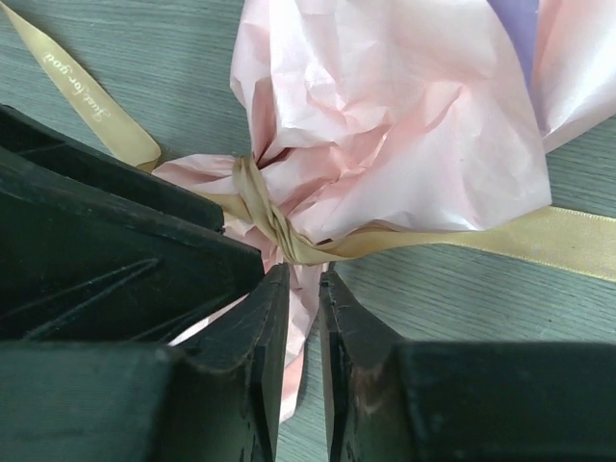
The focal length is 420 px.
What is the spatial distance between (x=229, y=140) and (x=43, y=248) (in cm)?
15.3

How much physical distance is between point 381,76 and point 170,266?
0.09 meters

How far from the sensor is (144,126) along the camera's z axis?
257 millimetres

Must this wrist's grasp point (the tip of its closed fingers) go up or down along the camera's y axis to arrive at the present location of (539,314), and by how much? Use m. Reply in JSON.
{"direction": "down", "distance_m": 0.020}

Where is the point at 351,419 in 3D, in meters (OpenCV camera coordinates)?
(0.007, 0.029, 0.065)

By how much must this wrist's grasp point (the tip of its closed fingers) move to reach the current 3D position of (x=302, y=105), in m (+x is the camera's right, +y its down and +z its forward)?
(0.000, -0.064, 0.006)

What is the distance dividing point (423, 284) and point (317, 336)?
0.200 feet

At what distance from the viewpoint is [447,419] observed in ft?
0.10

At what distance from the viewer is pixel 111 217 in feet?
0.33

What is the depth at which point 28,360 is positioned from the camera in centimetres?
3.3

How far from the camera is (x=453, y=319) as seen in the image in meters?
0.20

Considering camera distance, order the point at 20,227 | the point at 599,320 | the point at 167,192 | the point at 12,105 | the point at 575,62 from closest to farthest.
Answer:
the point at 20,227 < the point at 575,62 < the point at 167,192 < the point at 599,320 < the point at 12,105

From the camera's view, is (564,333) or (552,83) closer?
(552,83)

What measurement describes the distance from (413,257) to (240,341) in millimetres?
135

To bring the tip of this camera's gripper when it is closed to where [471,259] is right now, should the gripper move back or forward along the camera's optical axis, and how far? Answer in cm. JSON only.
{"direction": "forward", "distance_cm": 4.3}

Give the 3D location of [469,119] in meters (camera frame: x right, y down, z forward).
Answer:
(0.051, -0.035, 0.131)

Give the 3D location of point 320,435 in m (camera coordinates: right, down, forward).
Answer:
(0.006, 0.109, 0.220)

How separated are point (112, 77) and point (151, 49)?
3.4 centimetres

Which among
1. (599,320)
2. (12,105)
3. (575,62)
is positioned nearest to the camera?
(575,62)

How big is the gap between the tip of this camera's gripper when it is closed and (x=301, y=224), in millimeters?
22

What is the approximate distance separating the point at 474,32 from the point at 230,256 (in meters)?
0.10

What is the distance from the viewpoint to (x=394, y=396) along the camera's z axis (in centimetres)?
4.1

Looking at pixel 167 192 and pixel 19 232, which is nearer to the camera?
pixel 19 232

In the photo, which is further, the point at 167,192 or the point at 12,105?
the point at 12,105

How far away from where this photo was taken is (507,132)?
12.4 cm

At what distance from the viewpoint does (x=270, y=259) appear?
0.18 meters

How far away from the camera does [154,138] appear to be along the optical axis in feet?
0.83
